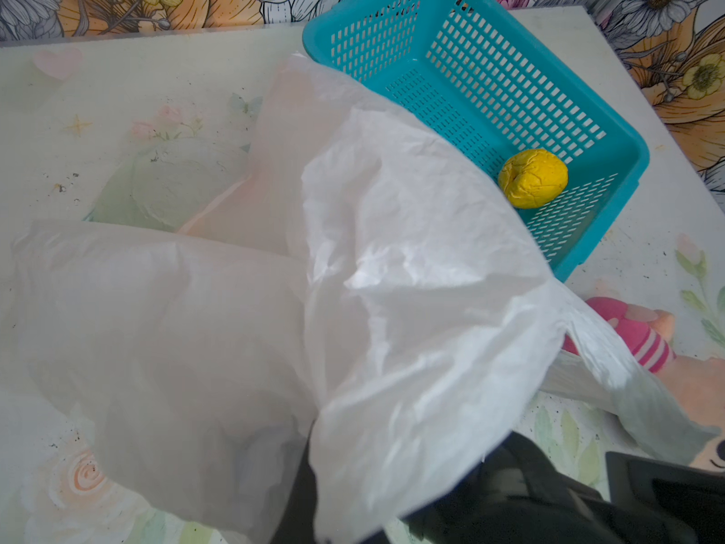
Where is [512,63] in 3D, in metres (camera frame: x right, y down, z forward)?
(0.193, -0.255, 0.414)

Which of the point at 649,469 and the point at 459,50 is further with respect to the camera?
the point at 459,50

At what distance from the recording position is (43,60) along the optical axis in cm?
33.0

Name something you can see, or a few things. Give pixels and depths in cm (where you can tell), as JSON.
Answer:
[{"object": "pink-striped plush doll", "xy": [641, 339], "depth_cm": 35.9}, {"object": "film", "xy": [378, 305]}]

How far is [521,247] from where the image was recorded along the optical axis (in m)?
0.086

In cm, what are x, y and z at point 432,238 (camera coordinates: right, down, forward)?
(1.8, -0.8, 8.1)

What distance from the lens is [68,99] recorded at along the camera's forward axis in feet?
1.070

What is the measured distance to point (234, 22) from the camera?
43.6 cm

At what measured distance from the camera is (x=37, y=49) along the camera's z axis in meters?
0.333

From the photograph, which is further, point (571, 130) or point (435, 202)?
point (571, 130)

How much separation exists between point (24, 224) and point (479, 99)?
58.2 cm

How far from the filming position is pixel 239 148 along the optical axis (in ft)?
1.206

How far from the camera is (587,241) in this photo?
341 mm

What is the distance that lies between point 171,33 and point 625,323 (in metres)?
0.663

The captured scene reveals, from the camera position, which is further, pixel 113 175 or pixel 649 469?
pixel 113 175

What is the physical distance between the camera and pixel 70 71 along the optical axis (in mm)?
336

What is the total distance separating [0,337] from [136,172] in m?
0.196

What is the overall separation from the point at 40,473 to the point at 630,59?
3.604ft
